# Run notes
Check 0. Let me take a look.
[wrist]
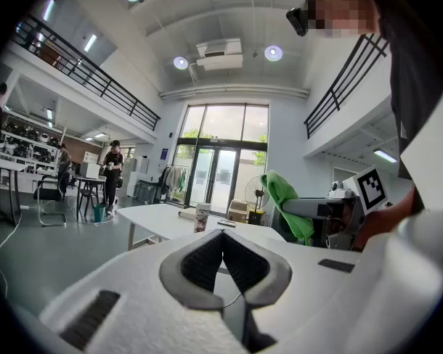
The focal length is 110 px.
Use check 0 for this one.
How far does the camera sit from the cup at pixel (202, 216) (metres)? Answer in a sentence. The estimated depth of the cup at pixel (202, 216) from the camera is 0.58 m.
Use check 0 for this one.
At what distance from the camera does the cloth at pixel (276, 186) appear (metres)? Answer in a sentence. The cloth at pixel (276, 186) lies at roughly 0.18 m from the camera.
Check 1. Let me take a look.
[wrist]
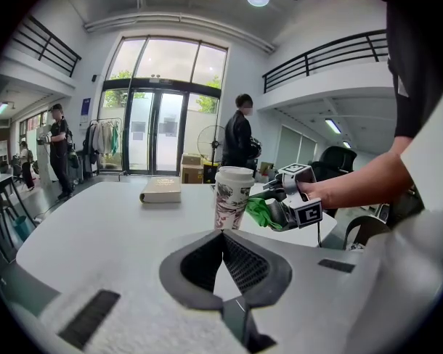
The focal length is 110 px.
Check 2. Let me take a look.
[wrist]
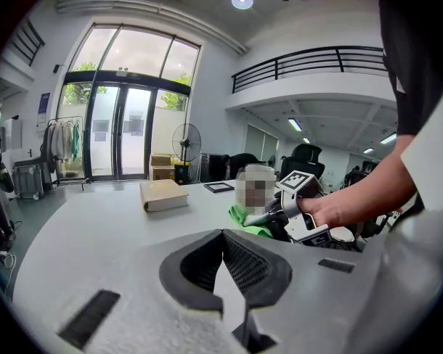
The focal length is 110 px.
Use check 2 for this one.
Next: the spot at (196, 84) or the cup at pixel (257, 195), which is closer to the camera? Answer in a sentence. Between the spot at (196, 84) and the cup at pixel (257, 195), the one closer to the camera is the cup at pixel (257, 195).
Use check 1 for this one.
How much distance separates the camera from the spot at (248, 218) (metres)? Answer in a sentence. Measured from the camera, the spot at (248, 218) is 0.38 m away.
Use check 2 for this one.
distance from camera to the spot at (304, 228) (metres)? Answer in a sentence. Along the camera's viewing axis, the spot at (304, 228) is 0.14 m out.
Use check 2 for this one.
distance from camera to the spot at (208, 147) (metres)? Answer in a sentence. In camera coordinates, the spot at (208, 147) has a depth of 3.27 m.
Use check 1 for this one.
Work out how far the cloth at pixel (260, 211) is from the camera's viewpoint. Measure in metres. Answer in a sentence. The cloth at pixel (260, 211) lies at roughly 0.23 m from the camera.
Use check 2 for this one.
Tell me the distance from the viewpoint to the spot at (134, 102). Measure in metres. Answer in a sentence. In camera coordinates, the spot at (134, 102) has a depth of 1.93 m.
